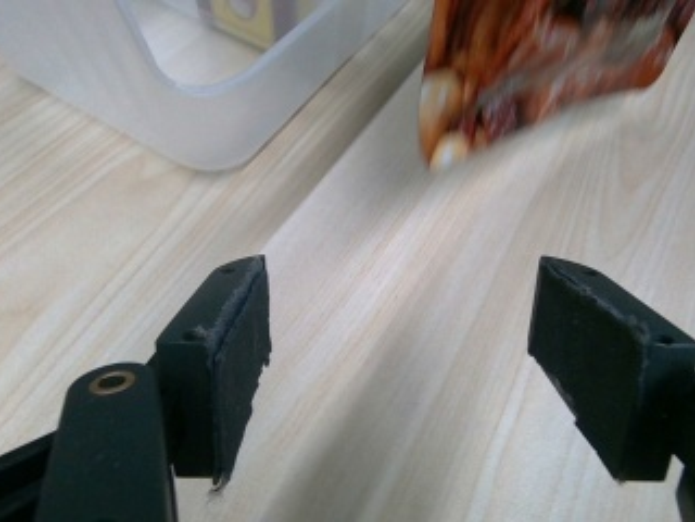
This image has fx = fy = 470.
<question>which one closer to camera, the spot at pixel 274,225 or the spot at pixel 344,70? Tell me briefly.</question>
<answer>The spot at pixel 274,225.</answer>
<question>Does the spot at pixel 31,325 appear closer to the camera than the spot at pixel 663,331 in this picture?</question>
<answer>no</answer>
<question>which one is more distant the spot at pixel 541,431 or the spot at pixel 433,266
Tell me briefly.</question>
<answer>the spot at pixel 433,266</answer>
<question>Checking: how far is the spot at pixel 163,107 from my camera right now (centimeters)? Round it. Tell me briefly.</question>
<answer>Roughly 16 cm from the viewpoint.</answer>
